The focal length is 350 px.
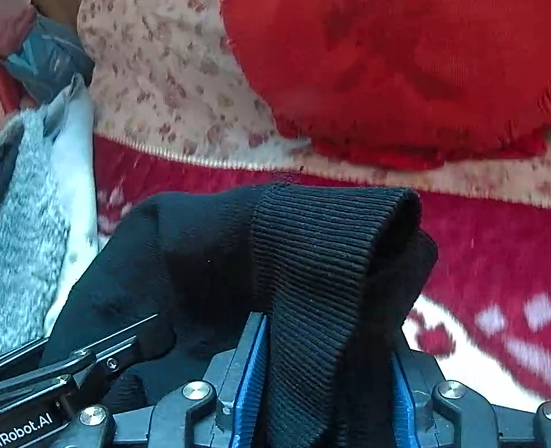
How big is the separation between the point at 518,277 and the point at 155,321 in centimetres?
20.4

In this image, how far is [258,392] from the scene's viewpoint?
0.092m

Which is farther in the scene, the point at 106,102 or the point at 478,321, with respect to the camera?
the point at 106,102

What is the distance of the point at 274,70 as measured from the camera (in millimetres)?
332

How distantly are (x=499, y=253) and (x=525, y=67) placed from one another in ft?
0.523

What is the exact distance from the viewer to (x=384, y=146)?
0.329 m

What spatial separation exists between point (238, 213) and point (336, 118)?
239mm

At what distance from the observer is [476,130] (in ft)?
0.883

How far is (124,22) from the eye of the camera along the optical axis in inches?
23.12

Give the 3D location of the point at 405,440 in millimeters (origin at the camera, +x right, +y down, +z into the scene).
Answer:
(29, 50, 67)

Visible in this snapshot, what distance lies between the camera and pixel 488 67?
0.740 feet

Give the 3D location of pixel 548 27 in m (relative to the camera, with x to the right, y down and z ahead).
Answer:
(0.206, -0.158, 0.181)

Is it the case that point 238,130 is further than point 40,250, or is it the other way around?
point 238,130

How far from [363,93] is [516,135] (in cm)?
14.7

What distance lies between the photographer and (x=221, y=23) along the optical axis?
1.509 ft

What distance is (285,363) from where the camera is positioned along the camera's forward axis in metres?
0.100

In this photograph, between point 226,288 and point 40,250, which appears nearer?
point 226,288

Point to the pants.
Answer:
(318, 285)
